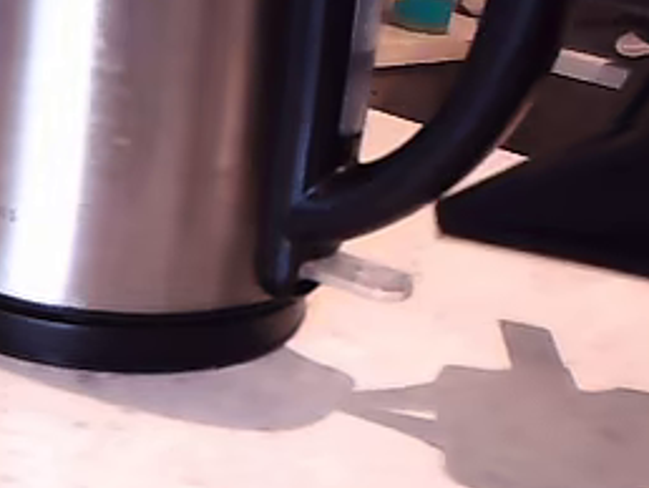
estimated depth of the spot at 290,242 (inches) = 14.1
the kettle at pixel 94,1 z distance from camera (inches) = 12.5
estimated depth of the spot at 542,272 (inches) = 20.6
